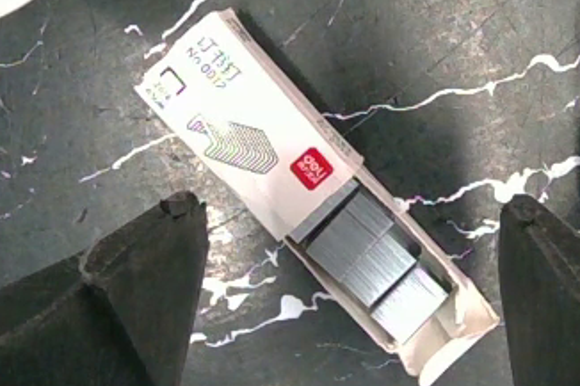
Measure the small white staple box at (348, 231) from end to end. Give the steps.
True size ≈ 11.0 cm
Edge pixels: (176, 43), (461, 354)
Size in the image = √((461 - 176)² + (354 - 43)²) = 422 px
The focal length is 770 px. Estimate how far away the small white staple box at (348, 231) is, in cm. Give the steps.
Distance from the camera = focal length × true size / size in the image = 770 × 11.0 / 422 = 20.1 cm
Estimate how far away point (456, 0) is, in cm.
21.0
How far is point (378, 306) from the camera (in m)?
0.207
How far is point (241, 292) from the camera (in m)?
0.216
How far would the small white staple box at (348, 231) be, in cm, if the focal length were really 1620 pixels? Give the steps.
Distance from the camera = focal length × true size / size in the image = 1620 × 11.0 / 422 = 42.2 cm
